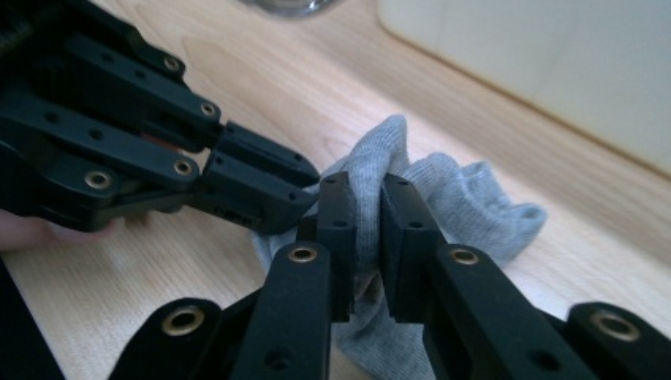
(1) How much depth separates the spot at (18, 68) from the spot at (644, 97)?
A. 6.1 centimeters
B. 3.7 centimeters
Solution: B
